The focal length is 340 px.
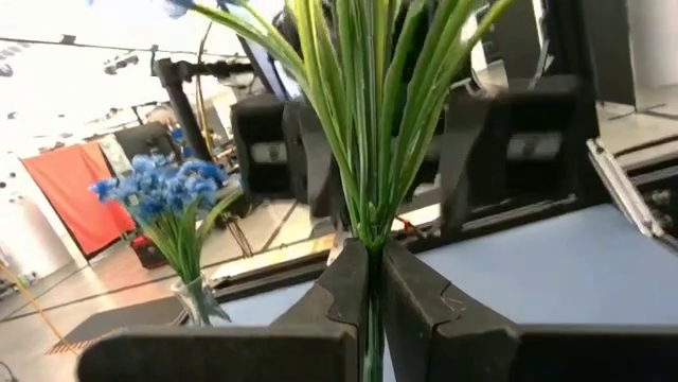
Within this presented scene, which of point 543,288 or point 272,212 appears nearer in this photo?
point 543,288

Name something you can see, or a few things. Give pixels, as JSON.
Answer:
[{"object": "stem", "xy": [372, 317]}]

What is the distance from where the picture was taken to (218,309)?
47.4cm

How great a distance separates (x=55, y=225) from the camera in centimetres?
466.2

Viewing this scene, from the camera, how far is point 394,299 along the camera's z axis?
0.079 metres

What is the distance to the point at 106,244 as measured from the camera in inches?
193.92

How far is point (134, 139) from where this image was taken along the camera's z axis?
138.42 inches

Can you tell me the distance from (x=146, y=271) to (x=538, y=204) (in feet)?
13.590

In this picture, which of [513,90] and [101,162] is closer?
[513,90]

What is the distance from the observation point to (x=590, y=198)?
532 mm

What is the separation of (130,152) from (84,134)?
4.981 feet

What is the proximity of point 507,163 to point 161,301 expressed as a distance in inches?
129.56

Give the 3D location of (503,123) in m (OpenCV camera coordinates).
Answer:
(0.076, -0.033, 0.161)

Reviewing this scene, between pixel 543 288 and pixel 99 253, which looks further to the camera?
pixel 99 253

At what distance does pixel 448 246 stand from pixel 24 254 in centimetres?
591.6

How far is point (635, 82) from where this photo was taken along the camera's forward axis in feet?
10.545

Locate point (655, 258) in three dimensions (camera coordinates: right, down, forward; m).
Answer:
(0.363, 0.074, 0.393)

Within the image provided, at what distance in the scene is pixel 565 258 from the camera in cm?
44.6
